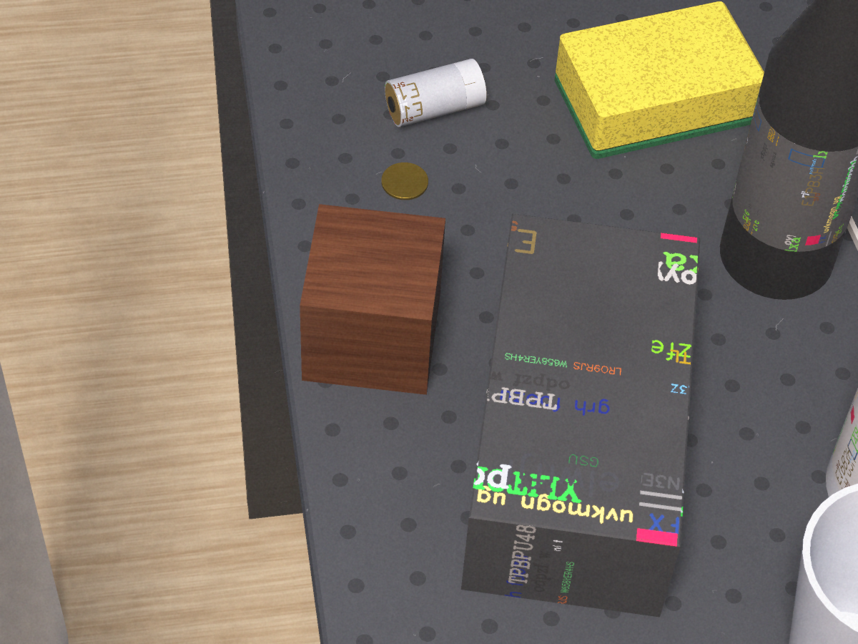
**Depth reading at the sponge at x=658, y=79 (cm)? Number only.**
102.2

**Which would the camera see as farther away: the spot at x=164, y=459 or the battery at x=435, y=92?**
spot at x=164, y=459

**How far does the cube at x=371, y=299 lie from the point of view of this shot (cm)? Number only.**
89.6

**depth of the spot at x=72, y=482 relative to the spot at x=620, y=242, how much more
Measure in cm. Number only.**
88.5

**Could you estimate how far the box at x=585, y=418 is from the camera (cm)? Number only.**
85.6

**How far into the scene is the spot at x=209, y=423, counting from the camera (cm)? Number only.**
184.6

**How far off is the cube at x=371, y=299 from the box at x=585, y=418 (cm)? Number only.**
11.8

